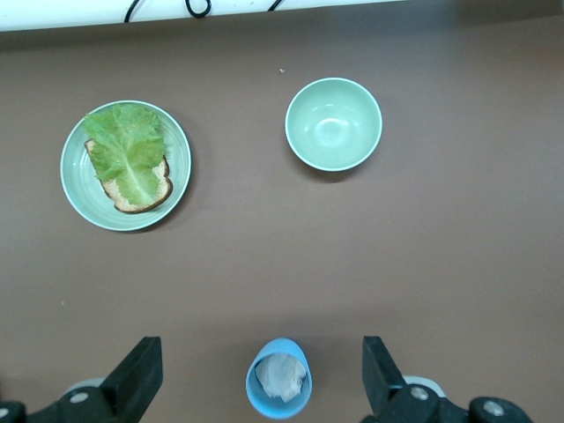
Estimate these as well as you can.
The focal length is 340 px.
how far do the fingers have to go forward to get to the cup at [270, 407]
about 0.238 m
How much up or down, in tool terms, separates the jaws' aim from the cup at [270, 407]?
down 0.197 m
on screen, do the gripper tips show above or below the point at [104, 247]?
below
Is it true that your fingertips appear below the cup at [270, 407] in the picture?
no
